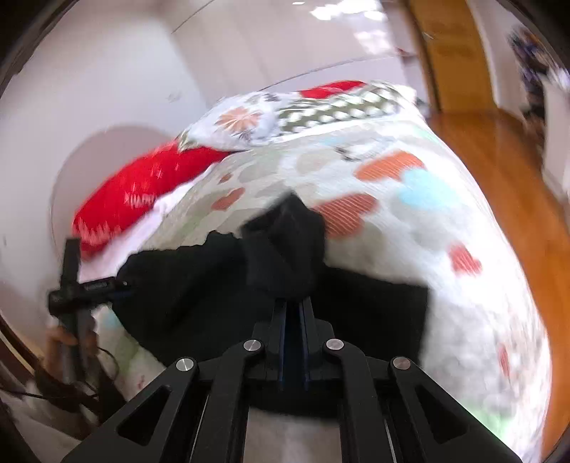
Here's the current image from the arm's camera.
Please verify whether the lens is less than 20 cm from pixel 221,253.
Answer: no
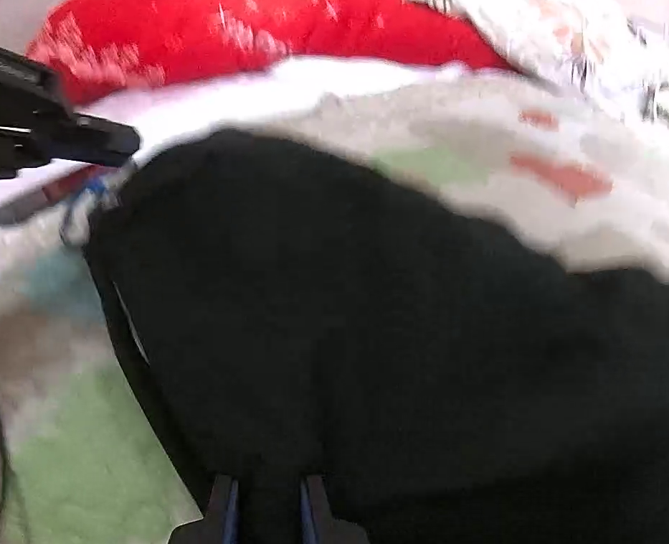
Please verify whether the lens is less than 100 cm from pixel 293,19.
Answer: yes
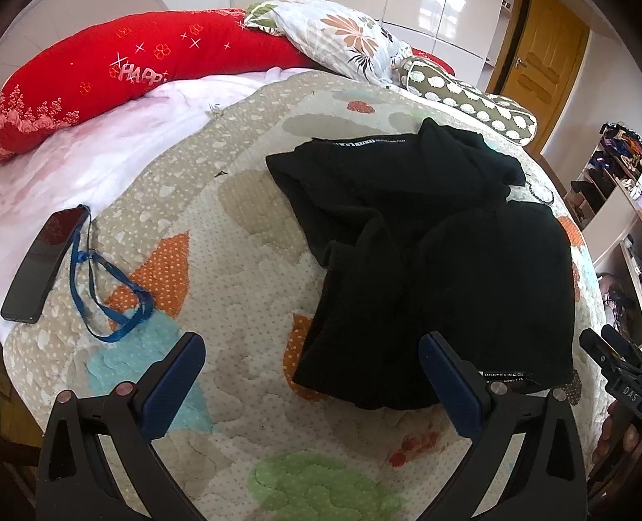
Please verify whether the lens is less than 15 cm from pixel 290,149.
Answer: no
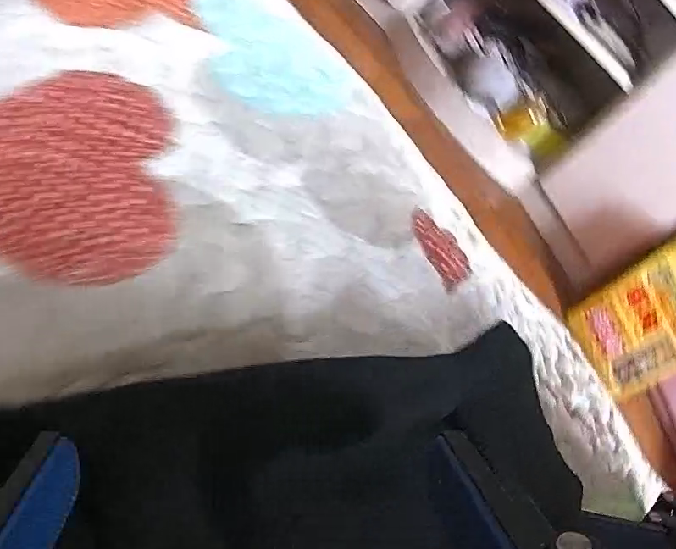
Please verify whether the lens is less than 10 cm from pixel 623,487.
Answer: no
